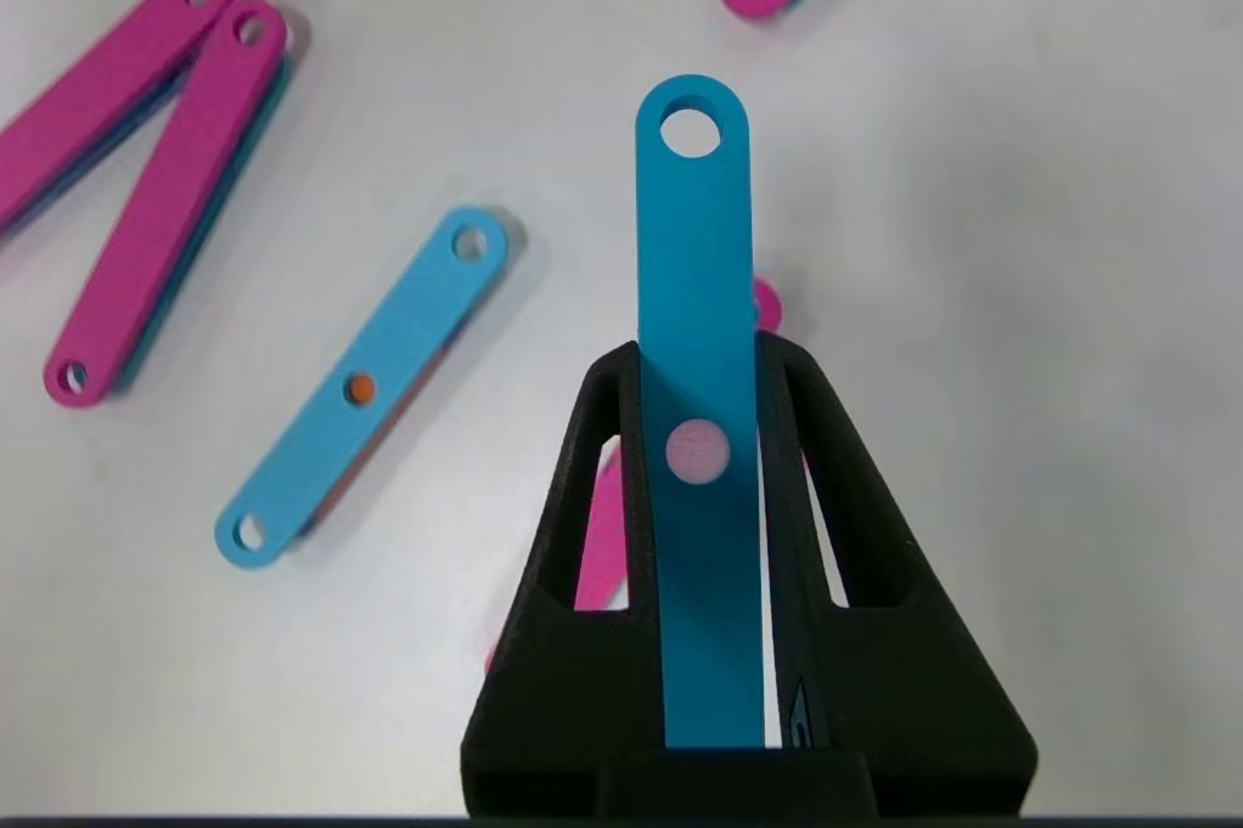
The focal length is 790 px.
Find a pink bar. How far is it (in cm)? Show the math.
Position in the image: (140, 51)
Edges: (42, 95), (89, 147)
Apparent size = √((89 − 42)² + (147 − 95)²) = 70 px
Actual size ≈ 2.1 cm
Depth = focal length × actual size / apparent size = 790 × 2.1 / 70 = 23.7 cm
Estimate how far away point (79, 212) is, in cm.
23.9
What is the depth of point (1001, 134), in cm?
20.8
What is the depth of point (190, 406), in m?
0.233
